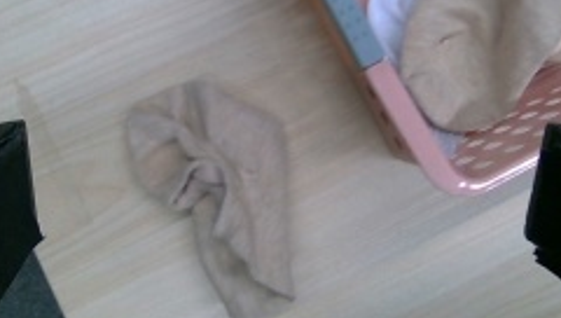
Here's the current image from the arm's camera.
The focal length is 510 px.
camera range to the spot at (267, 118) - 0.285m
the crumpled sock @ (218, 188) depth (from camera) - 0.284m
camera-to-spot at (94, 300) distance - 0.285m
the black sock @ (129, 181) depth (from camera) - not visible
